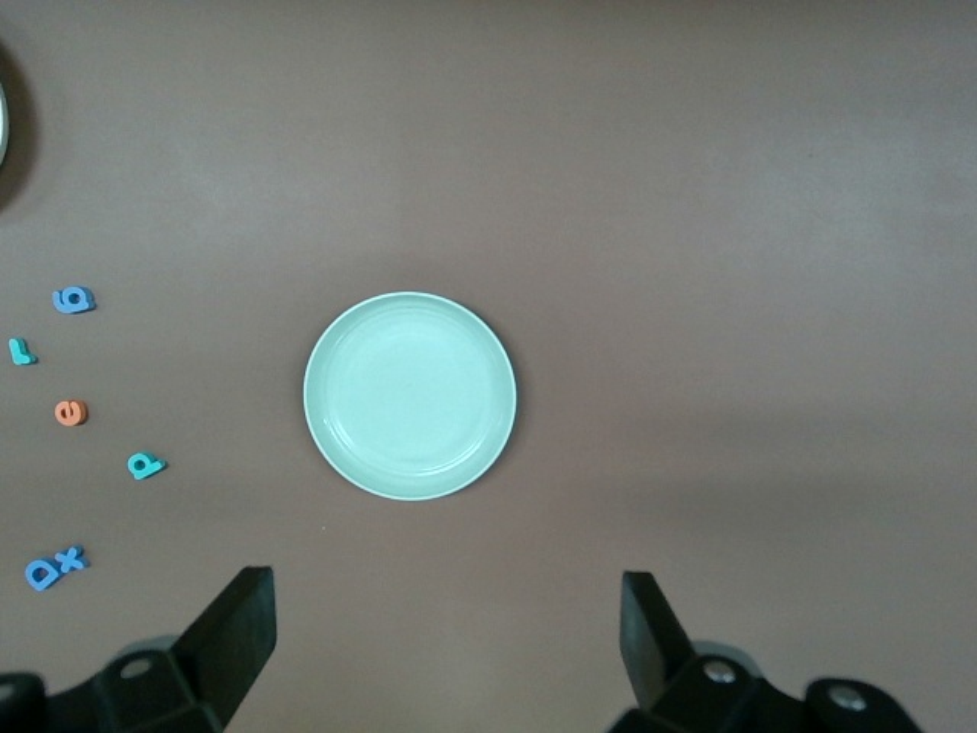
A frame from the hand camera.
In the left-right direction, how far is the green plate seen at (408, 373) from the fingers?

Looks like 66mm to the left.

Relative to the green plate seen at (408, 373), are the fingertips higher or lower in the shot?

The fingertips are lower in the shot.

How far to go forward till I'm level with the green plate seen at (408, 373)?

409mm more.

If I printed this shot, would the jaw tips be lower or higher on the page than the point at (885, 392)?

The jaw tips are lower in the shot.

